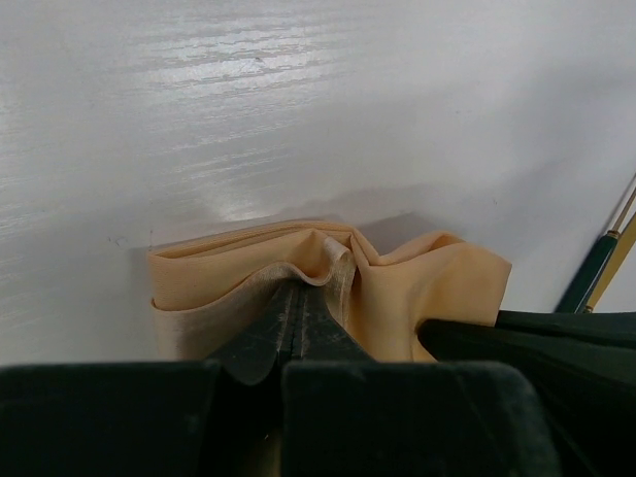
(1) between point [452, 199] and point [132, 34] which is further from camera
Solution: My answer is point [452, 199].
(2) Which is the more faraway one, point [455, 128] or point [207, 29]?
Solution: It would be point [455, 128].
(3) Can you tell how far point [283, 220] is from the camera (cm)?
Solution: Approximately 14.3 centimeters.
